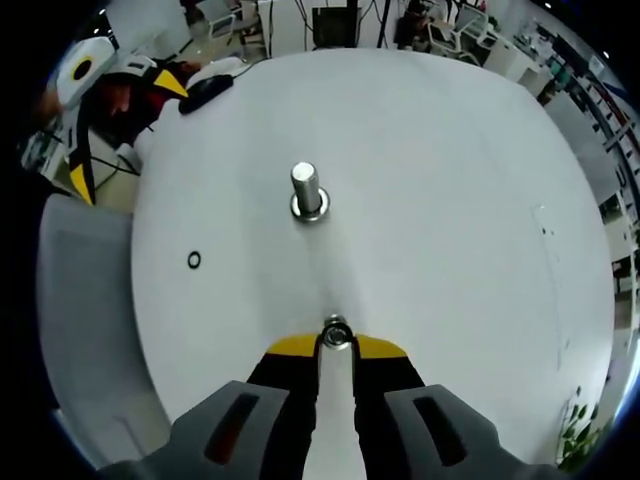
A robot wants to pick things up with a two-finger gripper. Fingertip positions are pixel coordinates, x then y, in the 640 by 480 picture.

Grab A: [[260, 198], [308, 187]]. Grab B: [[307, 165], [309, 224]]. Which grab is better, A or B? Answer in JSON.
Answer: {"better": "B", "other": "finger_hits_object"}

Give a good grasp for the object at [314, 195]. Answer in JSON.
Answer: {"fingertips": [[282, 198], [332, 190]]}

